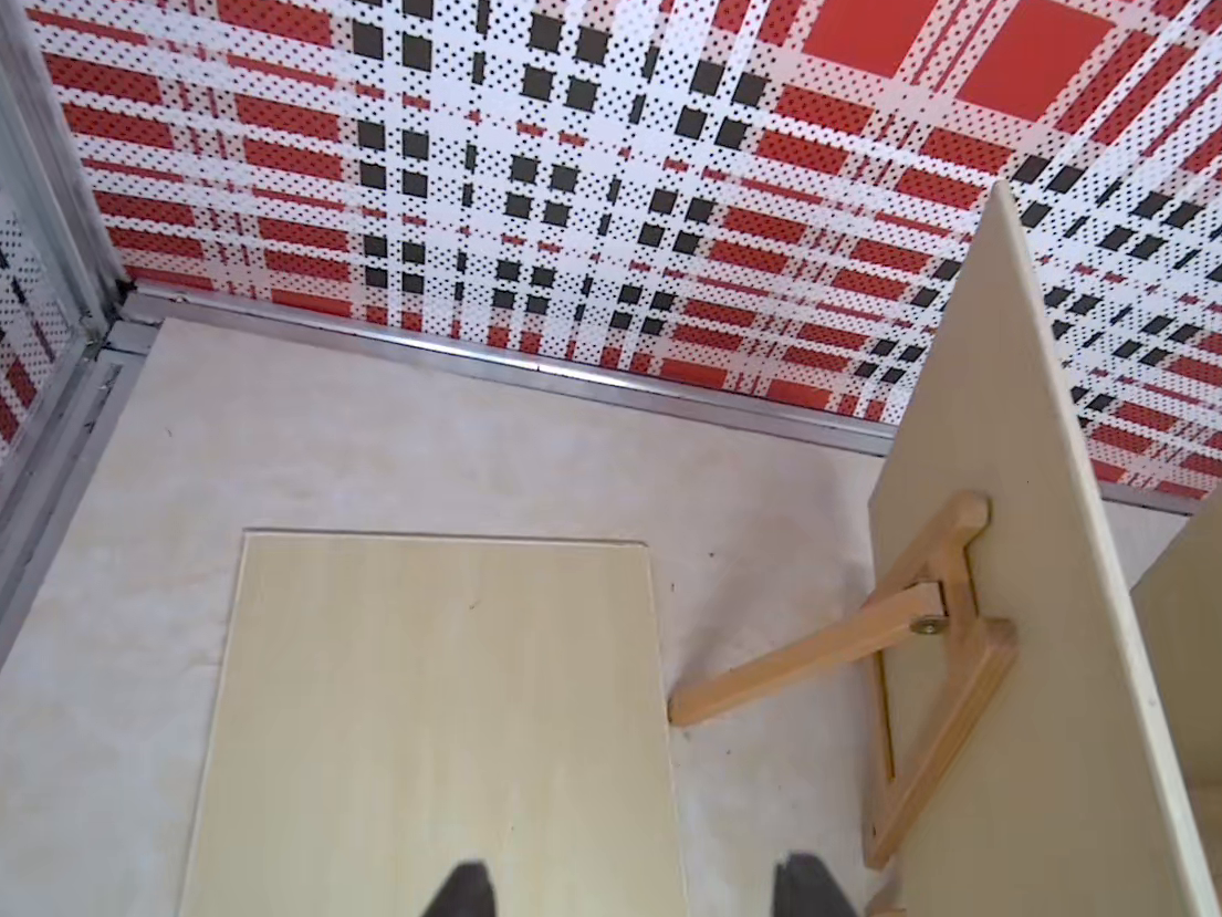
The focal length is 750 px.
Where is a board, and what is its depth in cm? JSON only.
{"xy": [438, 709], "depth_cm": 50.6}
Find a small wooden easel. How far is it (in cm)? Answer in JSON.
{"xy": [925, 603], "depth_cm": 38.8}
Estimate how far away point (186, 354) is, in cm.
59.5
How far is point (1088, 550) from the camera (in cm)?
28.2
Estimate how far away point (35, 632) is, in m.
0.47
